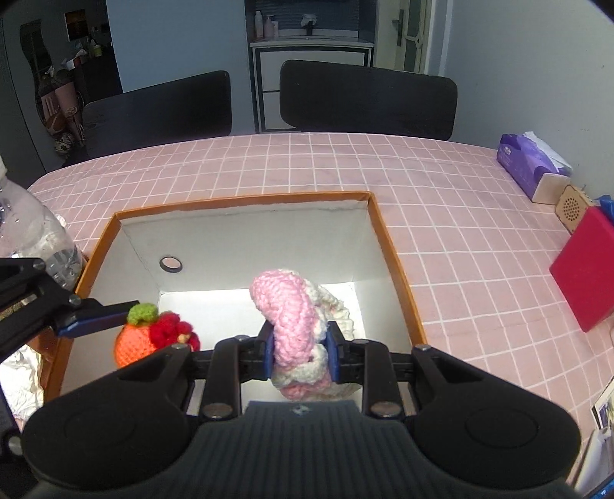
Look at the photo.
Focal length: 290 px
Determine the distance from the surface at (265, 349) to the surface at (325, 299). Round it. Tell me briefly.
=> Going straight from the surface at (265, 349) to the surface at (325, 299) covers 5 cm.
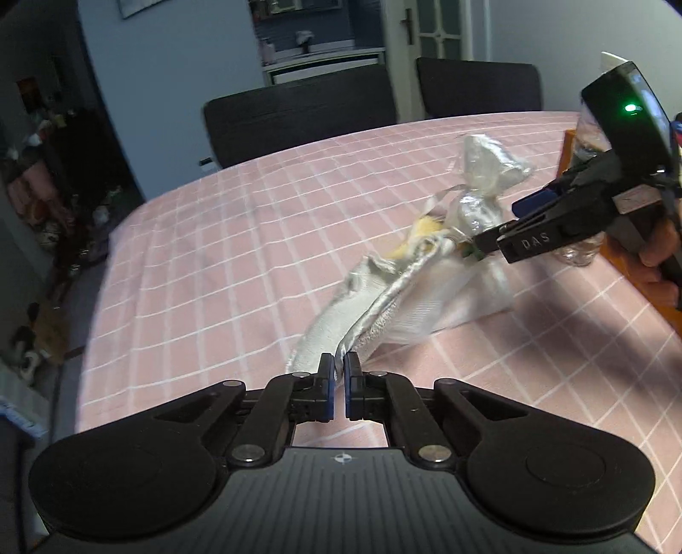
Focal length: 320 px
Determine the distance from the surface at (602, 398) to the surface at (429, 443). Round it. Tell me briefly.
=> Going straight from the surface at (602, 398) to the surface at (429, 443) covers 22 cm.
